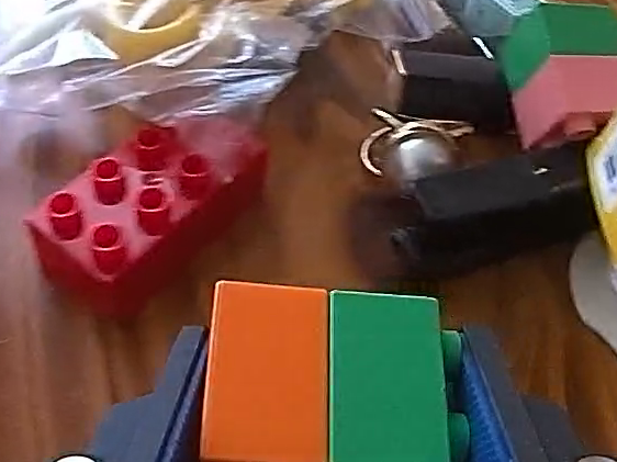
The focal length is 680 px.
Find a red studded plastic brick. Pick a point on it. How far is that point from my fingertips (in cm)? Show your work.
Where the fingertips would meet: at (325, 346), depth ≈ 13.1 cm
Red studded plastic brick: at (116, 232), depth ≈ 15.6 cm
Ahead = object depth − fingertip depth = 15.6 − 13.1 = 2.5 cm
Right of the fingertips ≈ -5.0 cm
Down from the fingertips ≈ -2.0 cm
Straight-line distance = √(ahead² + right² + down²) = √(2.5² + (-5.0)² + (-2.0)²) = 5.9 cm
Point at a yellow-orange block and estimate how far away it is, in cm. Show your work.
Position in the image: (262, 435)
Edges: (204, 391), (327, 398)
Size in the image = √((327 − 204)² + (398 − 391)²) = 123 px
Real size ≈ 1.8 cm
Depth = focal length × real size ÷ size in the image = 680 × 1.8 ÷ 123 = 10.0 cm
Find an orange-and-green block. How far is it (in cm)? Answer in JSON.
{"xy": [324, 390], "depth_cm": 9.9}
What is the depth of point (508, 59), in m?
0.218
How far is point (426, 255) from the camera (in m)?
0.176
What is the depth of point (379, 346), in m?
0.105
